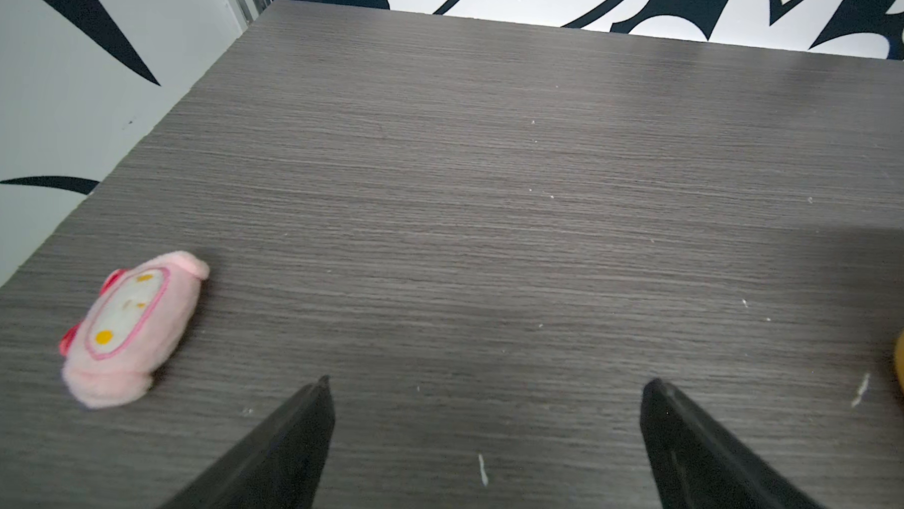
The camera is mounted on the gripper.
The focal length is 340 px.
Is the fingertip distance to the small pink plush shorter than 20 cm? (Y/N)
Y
